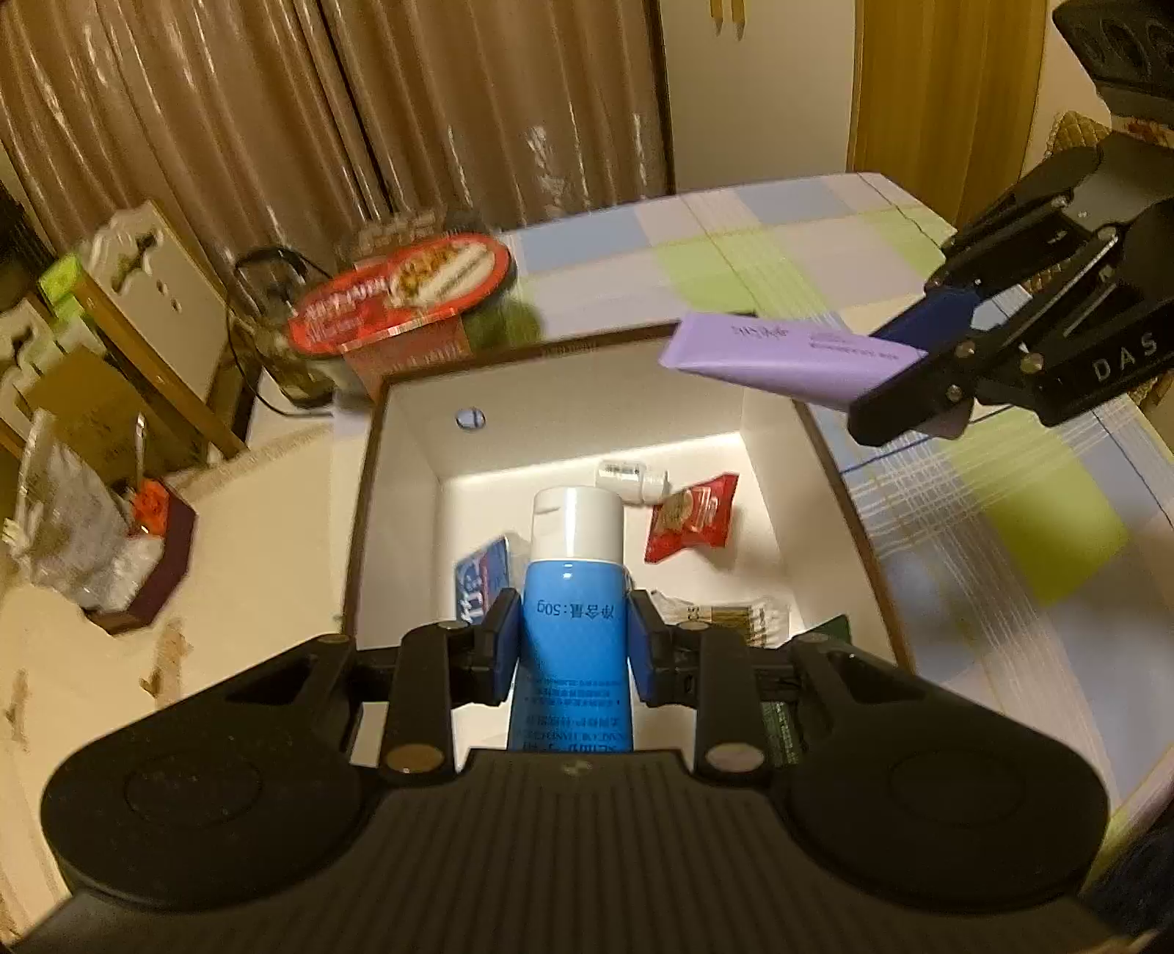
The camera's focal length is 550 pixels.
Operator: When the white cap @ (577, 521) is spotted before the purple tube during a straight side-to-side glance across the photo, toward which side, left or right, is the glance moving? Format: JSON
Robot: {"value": "right"}
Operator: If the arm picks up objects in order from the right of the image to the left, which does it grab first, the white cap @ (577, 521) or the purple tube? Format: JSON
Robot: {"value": "the purple tube"}
